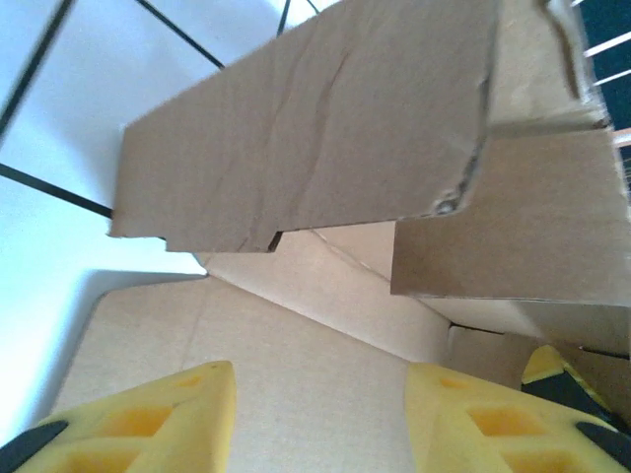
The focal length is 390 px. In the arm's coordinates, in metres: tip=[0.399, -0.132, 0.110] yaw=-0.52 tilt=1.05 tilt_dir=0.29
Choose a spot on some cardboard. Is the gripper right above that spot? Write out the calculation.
Cardboard: at (349, 122)
Spot straight below the gripper: (128, 357)
Offset right in the picture ≈ -0.022 m (measured parallel to the ground, though from here the point appears right of the landing spot)
Offset up in the picture ≈ 0.050 m
Picture right, in the arm's axes = (cos(yaw), sin(yaw)) = (cos(-0.52), sin(-0.52)) = (0.868, -0.497)
Picture up, in the arm's axes = (-sin(yaw), cos(yaw)) = (0.497, 0.868)
Move = offset right · picture right + offset up · picture up = -0.022 · (0.868, -0.497) + 0.050 · (0.497, 0.868) = (0.006, 0.054) m
Goal = tip + move = (0.399, -0.132) + (0.006, 0.054) = (0.405, -0.078) m
Distance to move = √(0.006² + 0.054²) = 0.054 m
Lined up (within 0.02 m)? 0.054 ≥ 0.02, so no
